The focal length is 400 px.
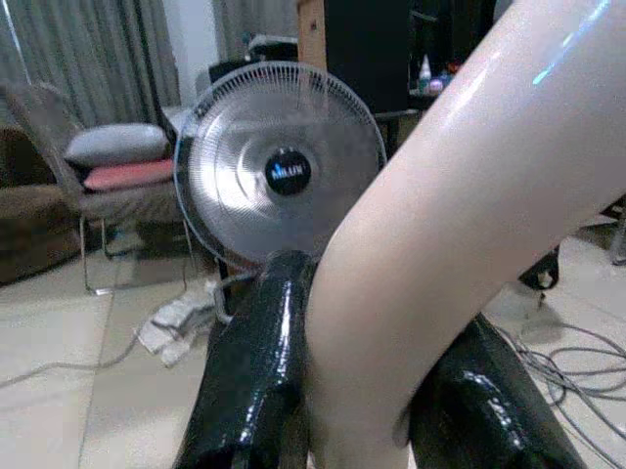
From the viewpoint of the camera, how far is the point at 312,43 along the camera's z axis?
1050 mm

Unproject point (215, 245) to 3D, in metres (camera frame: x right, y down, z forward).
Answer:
(-0.199, 0.034, 0.830)

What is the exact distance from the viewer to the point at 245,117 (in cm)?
81.7

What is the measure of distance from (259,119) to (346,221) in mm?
796

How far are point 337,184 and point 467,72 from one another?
2.567 ft

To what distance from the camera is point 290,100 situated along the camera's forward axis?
83.1cm

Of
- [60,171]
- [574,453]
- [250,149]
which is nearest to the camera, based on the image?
[574,453]

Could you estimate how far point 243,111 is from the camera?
818 mm

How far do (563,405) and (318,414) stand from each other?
1.124 meters

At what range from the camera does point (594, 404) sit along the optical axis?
0.931 m

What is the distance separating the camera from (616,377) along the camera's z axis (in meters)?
1.000

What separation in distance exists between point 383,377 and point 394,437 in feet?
0.051

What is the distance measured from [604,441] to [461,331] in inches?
42.85

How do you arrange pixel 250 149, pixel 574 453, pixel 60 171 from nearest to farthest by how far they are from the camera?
pixel 574 453 < pixel 250 149 < pixel 60 171

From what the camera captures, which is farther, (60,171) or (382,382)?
(60,171)

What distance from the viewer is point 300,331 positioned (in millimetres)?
61

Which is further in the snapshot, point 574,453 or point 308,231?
point 308,231

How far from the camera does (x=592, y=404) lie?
3.056 ft

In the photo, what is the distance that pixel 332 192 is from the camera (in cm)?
84.3

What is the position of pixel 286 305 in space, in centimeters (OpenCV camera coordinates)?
(-0.4, 1.2, 6.3)

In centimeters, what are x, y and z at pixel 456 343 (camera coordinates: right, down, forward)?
(2.2, 1.7, 5.9)

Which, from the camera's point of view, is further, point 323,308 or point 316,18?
point 316,18

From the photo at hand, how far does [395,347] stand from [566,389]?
3.830 feet
